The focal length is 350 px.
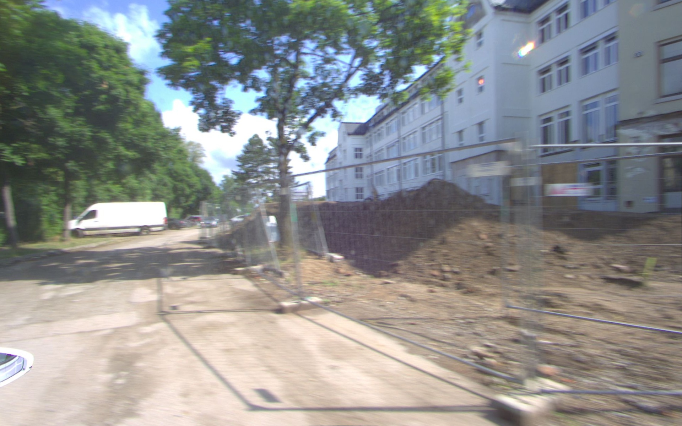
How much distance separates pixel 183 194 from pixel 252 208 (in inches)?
2013

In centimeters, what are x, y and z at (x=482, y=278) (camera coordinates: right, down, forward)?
(279, 113, 688)

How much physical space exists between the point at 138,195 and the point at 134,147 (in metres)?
19.6

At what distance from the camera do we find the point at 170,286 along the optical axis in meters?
7.33

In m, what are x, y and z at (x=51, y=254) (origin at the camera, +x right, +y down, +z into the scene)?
(-11.49, 1.32, 13.83)

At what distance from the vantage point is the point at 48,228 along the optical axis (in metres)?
24.0

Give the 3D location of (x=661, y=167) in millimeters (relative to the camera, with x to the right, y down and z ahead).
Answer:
(15079, -2349, 16447)

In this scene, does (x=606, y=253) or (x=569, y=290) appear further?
(x=606, y=253)

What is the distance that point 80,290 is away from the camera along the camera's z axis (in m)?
6.99

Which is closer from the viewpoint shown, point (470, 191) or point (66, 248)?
point (66, 248)

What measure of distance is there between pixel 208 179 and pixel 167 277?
74.1 metres

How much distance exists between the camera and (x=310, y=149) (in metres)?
15.1

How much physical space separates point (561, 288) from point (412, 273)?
2717 millimetres

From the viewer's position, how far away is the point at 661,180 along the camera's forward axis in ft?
54.1

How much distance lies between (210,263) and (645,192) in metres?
19.6

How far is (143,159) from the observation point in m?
19.1

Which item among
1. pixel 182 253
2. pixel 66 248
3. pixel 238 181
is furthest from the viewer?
pixel 238 181

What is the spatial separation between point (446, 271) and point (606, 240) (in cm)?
459

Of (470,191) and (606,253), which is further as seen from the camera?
(470,191)

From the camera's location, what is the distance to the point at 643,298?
225 inches

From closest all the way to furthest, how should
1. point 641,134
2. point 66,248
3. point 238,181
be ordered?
point 66,248 → point 641,134 → point 238,181

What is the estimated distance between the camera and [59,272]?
30.4 feet

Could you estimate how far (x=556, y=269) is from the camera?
22.9 ft
